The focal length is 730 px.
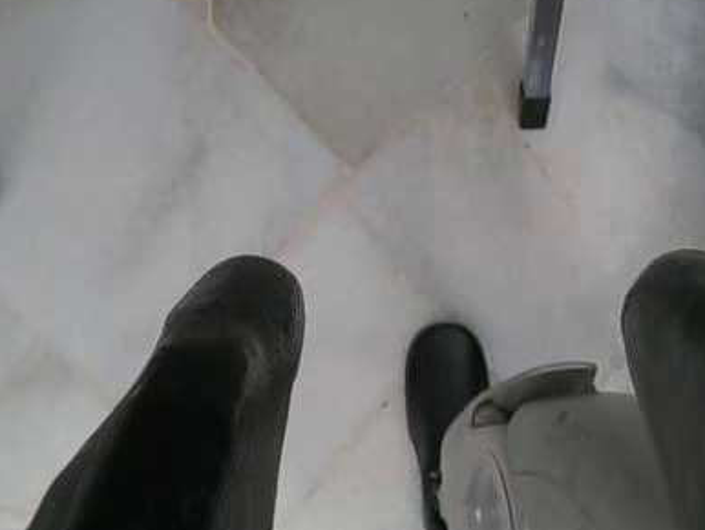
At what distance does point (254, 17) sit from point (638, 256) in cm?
38.2

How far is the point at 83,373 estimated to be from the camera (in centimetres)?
64.2

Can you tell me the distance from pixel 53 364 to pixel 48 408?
0.126 ft

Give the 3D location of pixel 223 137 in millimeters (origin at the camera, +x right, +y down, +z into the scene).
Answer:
(-107, -106, 625)

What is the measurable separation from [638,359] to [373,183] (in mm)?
518

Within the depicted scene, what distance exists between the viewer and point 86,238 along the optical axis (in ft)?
2.084

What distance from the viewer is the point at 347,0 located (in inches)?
24.22

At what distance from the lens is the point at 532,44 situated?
0.543 metres

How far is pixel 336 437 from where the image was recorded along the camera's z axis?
24.78 inches

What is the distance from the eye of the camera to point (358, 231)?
624 millimetres

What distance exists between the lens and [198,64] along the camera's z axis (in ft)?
2.044

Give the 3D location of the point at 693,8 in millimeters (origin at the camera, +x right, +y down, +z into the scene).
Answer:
(291, -219, 606)

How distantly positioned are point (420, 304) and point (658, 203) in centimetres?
22.1

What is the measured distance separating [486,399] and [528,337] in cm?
28.8

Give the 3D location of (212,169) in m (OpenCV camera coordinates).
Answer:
(-0.116, -0.080, 0.627)

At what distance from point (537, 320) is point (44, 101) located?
454 mm

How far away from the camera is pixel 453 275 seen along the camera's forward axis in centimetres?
62.1

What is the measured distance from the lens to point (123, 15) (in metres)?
0.624
